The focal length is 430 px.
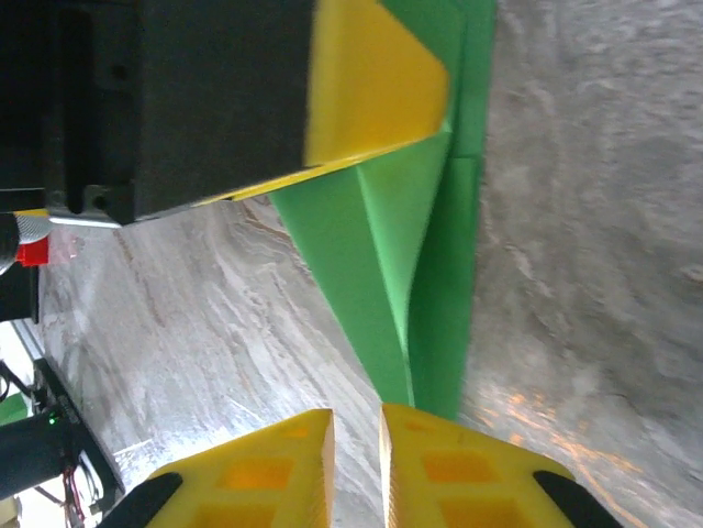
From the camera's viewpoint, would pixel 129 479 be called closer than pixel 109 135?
No

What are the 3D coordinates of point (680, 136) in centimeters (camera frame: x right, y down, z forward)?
(6.8, -2.6, 8.8)

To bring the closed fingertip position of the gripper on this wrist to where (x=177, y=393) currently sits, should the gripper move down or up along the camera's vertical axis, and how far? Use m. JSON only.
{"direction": "down", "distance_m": 0.042}

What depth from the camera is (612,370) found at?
10.1 cm

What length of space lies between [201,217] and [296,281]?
75 millimetres

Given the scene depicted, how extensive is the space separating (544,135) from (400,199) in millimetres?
44

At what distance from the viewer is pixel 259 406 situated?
0.655 feet

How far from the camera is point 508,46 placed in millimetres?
109

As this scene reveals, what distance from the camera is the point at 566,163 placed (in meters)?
0.10

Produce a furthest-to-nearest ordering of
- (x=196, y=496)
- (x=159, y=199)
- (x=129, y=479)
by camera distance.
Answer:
(x=129, y=479) → (x=159, y=199) → (x=196, y=496)

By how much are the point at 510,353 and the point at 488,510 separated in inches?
2.52

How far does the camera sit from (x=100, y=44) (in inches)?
3.12

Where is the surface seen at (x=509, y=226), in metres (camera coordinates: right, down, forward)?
(0.041, -0.010, 0.114)

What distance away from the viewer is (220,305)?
213 mm

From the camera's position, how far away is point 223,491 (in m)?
0.06

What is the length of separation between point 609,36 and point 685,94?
0.02 metres

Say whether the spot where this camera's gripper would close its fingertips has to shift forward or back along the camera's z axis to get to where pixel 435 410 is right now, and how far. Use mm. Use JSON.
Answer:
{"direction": "forward", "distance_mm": 40}

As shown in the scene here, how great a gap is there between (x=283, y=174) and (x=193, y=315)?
6.82 inches

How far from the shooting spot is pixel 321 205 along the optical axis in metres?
0.15

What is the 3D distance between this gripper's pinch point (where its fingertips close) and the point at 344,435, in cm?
7.7

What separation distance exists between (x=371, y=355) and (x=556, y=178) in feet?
0.26

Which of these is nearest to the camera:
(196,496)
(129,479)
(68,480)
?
(196,496)

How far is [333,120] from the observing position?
0.08 meters

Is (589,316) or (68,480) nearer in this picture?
(589,316)

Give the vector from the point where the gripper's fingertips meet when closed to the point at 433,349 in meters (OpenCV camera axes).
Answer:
(0.024, -0.010, 0.038)

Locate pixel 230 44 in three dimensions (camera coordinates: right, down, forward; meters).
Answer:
(-0.022, -0.039, 0.076)

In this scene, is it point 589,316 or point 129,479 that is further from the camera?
point 129,479
